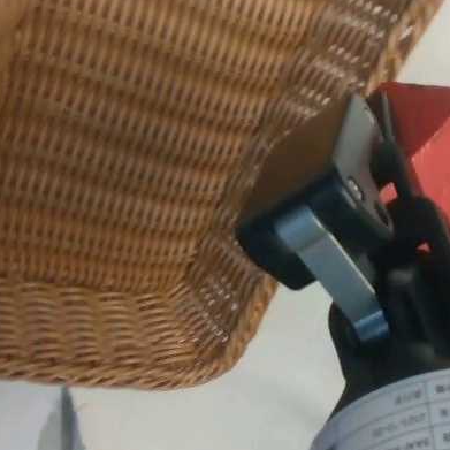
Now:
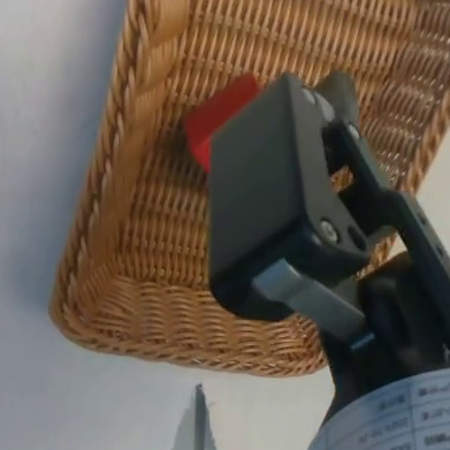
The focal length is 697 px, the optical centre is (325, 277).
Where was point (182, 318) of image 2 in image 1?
[41, 324]
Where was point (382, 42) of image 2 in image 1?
[296, 1]
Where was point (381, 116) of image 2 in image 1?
[291, 91]
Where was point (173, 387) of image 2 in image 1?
[33, 391]
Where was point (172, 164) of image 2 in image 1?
[24, 138]
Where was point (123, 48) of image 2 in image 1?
out of view
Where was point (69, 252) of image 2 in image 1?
out of view
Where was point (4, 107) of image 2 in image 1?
out of view
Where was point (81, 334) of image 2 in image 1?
out of view
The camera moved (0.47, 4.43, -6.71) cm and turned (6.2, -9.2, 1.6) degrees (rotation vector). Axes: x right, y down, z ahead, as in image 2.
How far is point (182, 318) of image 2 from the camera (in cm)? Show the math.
Match in image 1: (41, 324)
Lens distortion: small
With the camera's turn undone = (41, 324) rotated by (-6.2, 9.2, -1.6) degrees = (164, 403)
Shift in y = 403 - 318 = 85 px
Pixels from centre = 403 - 277 = 126 px
Depth = (focal length * move down - pixels from centre * move ahead) / shift = (697 * 4.43 - 126 * (-6.71)) / 85 = (3087.71 - (-845.46)) / 85 = 3933.17 / 85 = 46.3 cm
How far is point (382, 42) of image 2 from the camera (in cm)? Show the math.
Match in image 1: (296, 1)
Lens distortion: small
With the camera's turn undone = (296, 1) rotated by (-6.2, 9.2, -1.6) degrees = (401, 83)
Shift in y = 83 - 42 = 41 px
Pixels from centre = 83 - 277 = -194 px
Depth = (focal length * move down - pixels from centre * move ahead) / shift = (697 * 4.43 - (-194) * (-6.71)) / 41 = (3087.71 - 1301.74) / 41 = 1785.97 / 41 = 43.6 cm
